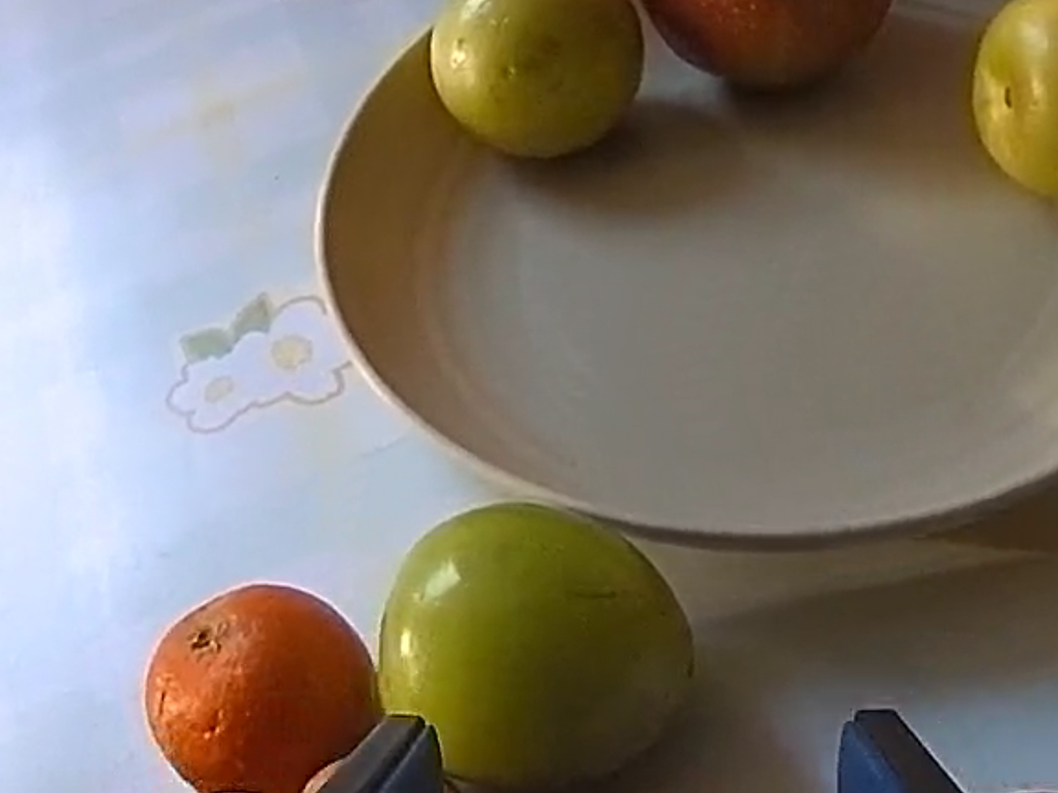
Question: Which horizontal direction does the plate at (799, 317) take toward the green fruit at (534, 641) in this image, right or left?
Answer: left

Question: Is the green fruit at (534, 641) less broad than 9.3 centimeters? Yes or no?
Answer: yes

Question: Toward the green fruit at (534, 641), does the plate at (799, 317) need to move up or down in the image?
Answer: down

